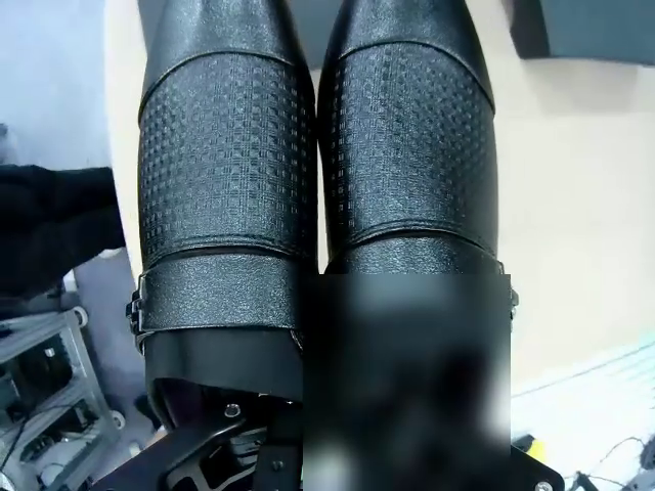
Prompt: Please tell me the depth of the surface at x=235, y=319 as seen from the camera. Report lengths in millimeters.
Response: 102

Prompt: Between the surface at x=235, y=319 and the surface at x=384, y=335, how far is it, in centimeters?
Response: 4.2

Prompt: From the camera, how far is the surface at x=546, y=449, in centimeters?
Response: 50.5

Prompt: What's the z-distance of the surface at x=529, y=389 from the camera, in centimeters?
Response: 53.9

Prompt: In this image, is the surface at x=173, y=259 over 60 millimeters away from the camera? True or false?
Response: true

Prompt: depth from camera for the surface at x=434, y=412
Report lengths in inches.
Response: 3.4

